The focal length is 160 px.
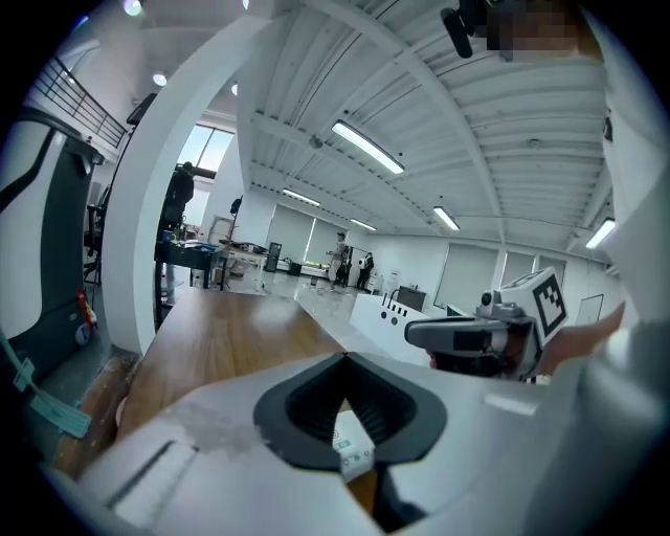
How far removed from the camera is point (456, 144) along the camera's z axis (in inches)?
57.30

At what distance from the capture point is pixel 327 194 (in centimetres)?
437.0

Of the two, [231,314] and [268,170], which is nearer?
[231,314]

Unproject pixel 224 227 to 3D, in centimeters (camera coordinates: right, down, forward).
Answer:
(-399.2, -153.4, 471.3)

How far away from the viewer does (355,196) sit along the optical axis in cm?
411.9

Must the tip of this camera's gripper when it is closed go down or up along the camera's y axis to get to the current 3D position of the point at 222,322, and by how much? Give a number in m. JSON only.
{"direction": "down", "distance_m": 0.129}

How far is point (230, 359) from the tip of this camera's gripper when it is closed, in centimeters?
40.6

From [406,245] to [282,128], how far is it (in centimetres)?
479.5

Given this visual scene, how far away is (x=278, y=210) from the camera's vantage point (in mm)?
5021

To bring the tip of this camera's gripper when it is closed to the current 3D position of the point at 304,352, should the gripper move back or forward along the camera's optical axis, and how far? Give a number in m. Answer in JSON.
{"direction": "forward", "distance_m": 0.366}

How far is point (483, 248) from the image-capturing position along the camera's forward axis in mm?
3531

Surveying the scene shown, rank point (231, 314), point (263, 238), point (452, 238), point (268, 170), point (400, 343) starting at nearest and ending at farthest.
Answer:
1. point (231, 314)
2. point (400, 343)
3. point (268, 170)
4. point (452, 238)
5. point (263, 238)

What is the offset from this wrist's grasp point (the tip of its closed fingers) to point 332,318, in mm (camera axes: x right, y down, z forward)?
(-134, 810, 2714)

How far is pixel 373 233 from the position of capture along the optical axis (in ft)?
19.314

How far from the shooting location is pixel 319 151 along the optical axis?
224.2 cm

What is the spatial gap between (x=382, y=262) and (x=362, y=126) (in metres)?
4.459

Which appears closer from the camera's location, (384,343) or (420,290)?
(384,343)

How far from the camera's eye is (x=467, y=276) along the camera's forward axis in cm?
381.2

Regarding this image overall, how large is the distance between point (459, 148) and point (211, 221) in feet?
22.128

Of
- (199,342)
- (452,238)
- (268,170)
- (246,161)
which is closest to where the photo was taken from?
(199,342)

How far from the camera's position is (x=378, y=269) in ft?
18.784

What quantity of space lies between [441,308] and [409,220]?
9.403 feet

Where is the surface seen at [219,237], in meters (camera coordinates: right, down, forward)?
(-4.135, -1.194, 4.643)

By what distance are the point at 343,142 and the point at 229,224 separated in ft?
15.381

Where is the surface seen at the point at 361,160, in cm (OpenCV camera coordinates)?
(40.9, -203.3, 253.6)

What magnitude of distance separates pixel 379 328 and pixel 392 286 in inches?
124.63
